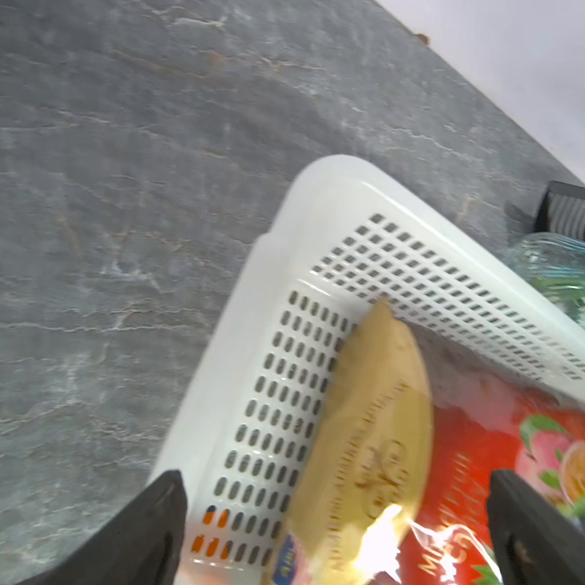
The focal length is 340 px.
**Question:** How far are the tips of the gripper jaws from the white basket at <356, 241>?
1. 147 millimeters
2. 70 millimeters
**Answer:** 1.

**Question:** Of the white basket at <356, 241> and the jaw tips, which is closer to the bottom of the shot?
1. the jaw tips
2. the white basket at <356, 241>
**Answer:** 1.

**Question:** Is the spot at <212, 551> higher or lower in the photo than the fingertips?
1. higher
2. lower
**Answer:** 2.

